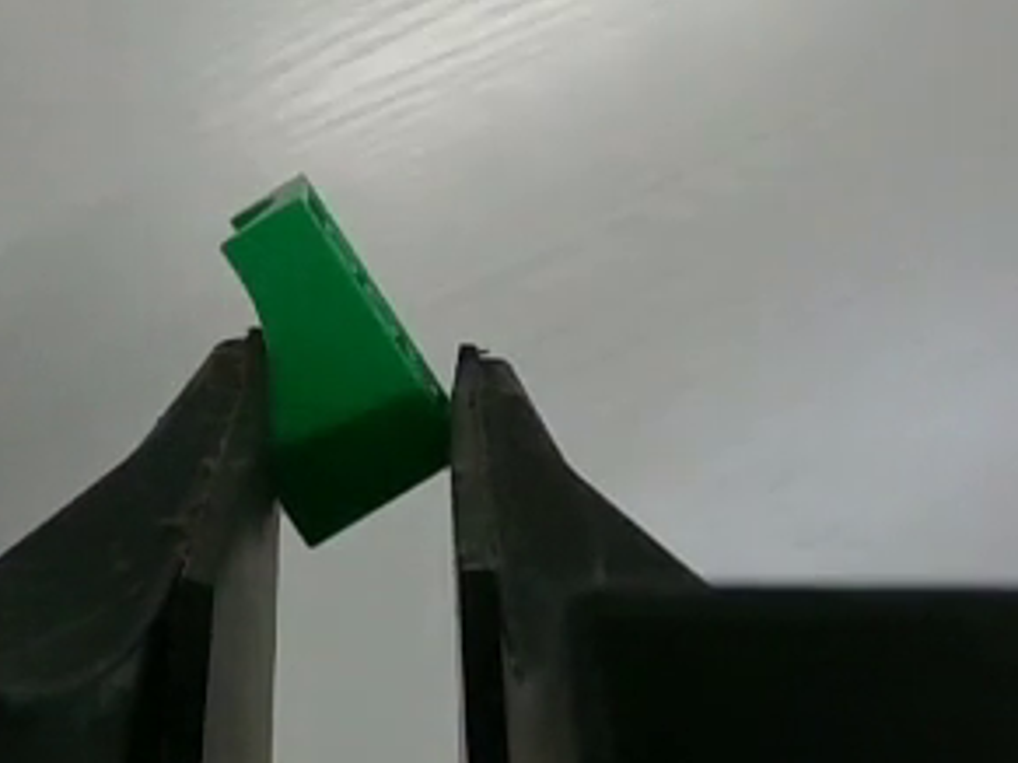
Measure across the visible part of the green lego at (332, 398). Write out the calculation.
Physical size ≈ 3.2 cm
Edges: (234, 236), (392, 496)
Size in the image = √((392 − 234)² + (496 − 236)²) = 304 px
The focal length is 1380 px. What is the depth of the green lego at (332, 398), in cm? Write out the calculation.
Depth = focal length × physical size / size in the image = 1380 × 3.2 / 304 = 14.5 cm
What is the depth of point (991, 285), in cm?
30.2
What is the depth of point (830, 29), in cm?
28.9
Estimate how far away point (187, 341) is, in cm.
26.1
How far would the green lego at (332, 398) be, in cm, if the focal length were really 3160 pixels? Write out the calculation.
Depth = focal length × physical size / size in the image = 3160 × 3.2 / 304 = 33.3 cm
